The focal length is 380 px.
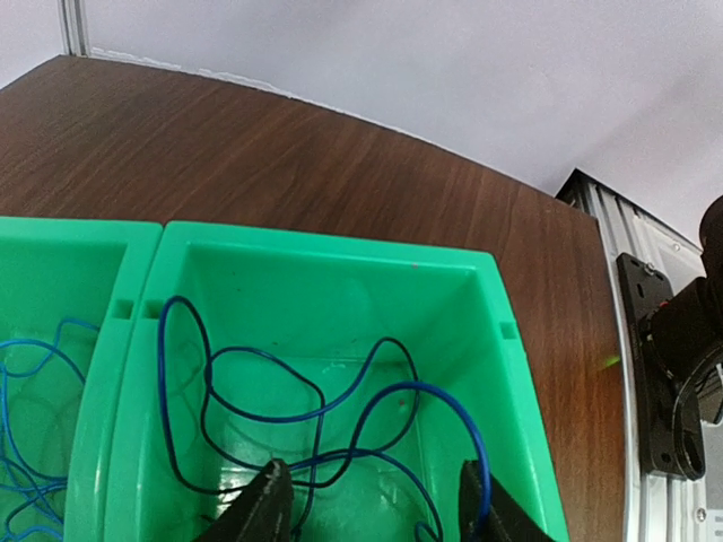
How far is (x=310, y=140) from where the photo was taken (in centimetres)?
29.6

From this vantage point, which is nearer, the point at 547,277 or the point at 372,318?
the point at 372,318

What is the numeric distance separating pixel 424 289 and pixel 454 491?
3.27 inches

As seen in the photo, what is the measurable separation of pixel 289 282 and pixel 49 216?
0.21 metres

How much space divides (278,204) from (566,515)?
0.25 metres

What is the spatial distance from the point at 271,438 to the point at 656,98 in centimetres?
42.9

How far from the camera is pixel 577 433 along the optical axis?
188 mm

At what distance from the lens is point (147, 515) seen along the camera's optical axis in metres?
0.07

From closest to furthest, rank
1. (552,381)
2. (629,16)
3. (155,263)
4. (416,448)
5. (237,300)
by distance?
(155,263), (237,300), (416,448), (552,381), (629,16)

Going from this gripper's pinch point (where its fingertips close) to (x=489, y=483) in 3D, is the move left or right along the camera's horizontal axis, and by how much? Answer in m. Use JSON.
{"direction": "right", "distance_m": 0.026}

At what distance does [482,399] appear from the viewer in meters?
0.12

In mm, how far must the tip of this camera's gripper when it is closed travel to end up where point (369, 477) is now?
68

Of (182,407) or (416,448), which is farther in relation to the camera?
(416,448)

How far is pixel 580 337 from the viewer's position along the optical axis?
0.764ft

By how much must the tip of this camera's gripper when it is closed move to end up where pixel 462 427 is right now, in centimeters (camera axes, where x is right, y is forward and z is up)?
(3.4, 4.1, -0.2)

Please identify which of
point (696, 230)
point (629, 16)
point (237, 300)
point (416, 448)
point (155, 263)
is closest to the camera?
point (155, 263)

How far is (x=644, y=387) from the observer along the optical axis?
20.8 centimetres

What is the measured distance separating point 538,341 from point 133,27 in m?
0.57

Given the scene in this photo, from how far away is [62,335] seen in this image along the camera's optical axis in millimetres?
147

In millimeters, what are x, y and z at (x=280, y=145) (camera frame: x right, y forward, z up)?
(-72, 284, 109)

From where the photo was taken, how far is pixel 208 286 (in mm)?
126

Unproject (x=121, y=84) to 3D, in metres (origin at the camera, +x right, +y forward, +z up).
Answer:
(-0.263, 0.304, 0.208)

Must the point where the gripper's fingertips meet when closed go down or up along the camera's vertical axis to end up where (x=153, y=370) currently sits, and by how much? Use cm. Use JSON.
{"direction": "up", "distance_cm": 3.0}

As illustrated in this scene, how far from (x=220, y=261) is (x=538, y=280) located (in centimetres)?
21.9

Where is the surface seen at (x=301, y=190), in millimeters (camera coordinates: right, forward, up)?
(-49, 256, 64)

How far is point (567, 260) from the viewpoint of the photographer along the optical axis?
11.01 inches

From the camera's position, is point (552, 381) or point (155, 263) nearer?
point (155, 263)
